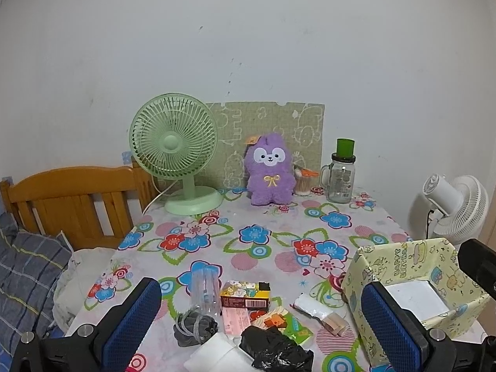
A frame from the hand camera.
- If only the right half of the picture were blacked out, would the pale storage bin at (428, 259) be mostly blacked out too?
- yes
- Would the gripper need to open less wide for the purple plush than for the black plastic bag at (276, 355)?
- no
- If both were moved onto an empty tray, which would take up more of its surface, the black plastic bag at (276, 355) or the purple plush?
- the purple plush
